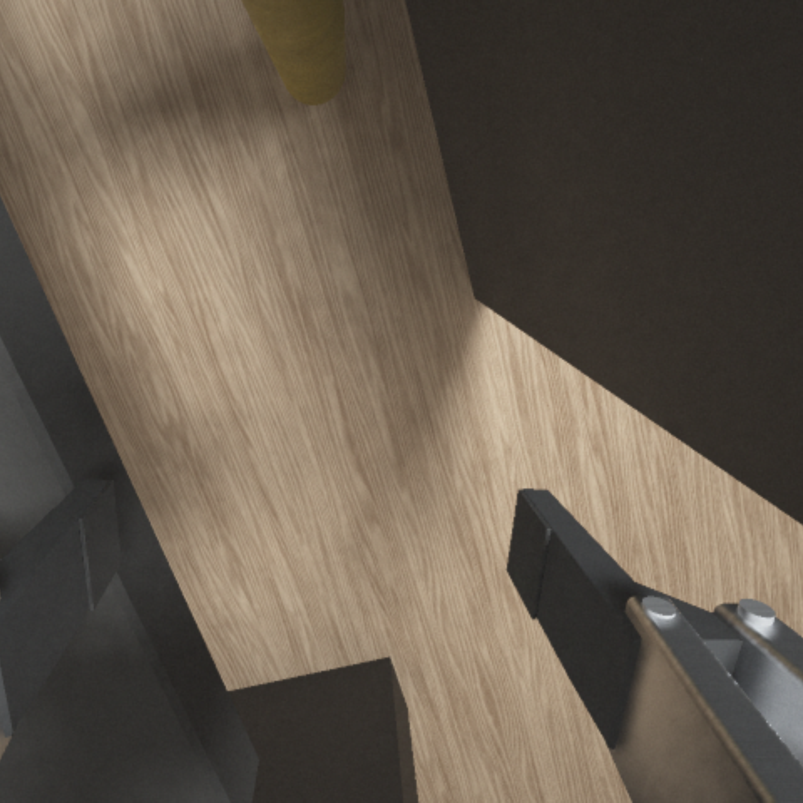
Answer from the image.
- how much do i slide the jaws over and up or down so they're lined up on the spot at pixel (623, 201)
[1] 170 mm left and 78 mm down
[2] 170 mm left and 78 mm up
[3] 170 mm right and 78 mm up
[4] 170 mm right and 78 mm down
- [3] 170 mm right and 78 mm up
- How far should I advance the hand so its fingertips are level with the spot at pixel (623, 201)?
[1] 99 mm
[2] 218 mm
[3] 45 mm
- [2] 218 mm
